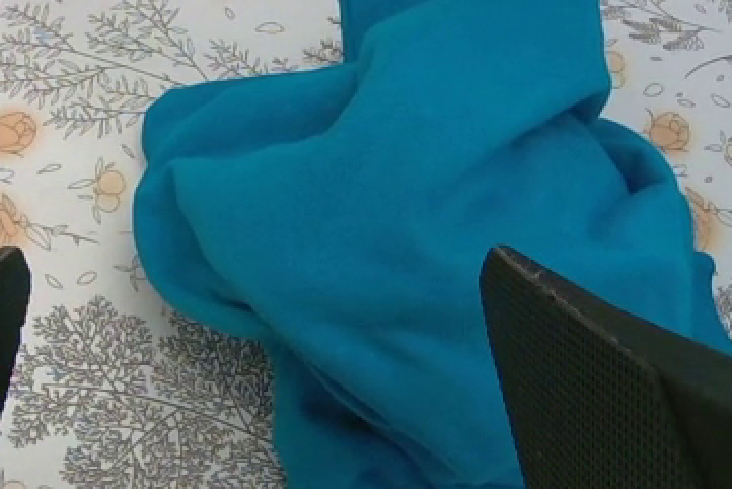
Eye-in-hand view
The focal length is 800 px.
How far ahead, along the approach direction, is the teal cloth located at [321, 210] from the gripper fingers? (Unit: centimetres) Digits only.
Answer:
4.5
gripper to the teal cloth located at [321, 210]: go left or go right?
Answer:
right
